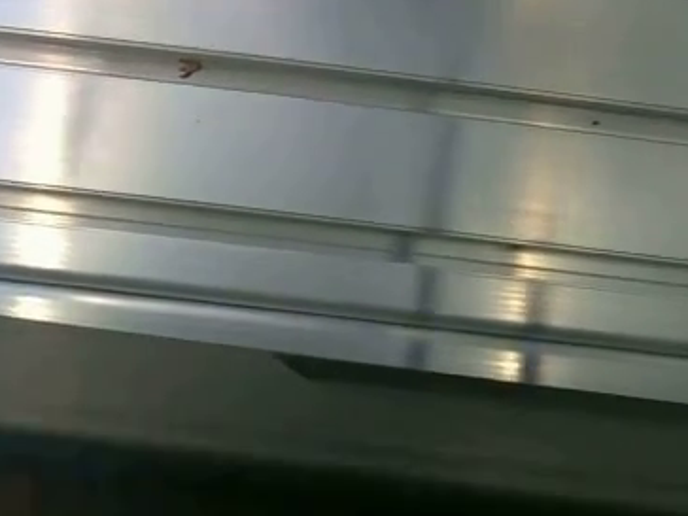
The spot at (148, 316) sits 19.9 cm from the camera.
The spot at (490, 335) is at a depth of 21.3 cm.
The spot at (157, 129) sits 20.2 cm from the camera.
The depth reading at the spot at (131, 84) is 20.2 cm.
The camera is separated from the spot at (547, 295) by 21.5 cm.
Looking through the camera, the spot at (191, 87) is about 20.3 cm away.
